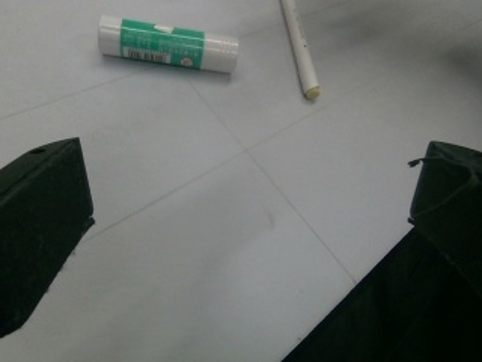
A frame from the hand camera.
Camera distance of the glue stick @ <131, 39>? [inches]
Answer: 9 inches
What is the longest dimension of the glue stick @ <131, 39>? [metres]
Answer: 0.10 metres
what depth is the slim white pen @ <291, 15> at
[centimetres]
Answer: 30 centimetres
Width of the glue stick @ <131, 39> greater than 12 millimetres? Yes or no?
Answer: Yes
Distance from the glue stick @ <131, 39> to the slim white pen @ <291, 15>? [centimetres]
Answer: 16 centimetres
